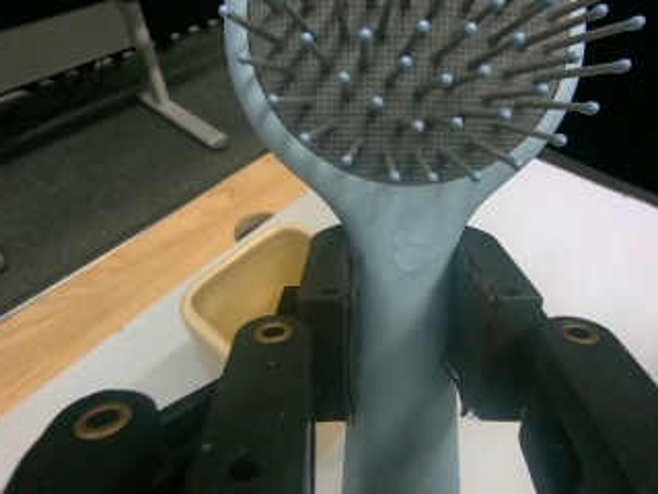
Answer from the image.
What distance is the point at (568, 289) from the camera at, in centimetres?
35.4 cm

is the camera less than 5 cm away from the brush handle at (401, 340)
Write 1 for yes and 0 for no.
0

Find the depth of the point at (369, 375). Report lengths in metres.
0.092 m

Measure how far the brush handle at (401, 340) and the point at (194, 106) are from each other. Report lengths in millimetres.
1836 mm

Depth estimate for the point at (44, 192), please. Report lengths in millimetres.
1445 mm

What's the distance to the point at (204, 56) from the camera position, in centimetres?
202.6 cm

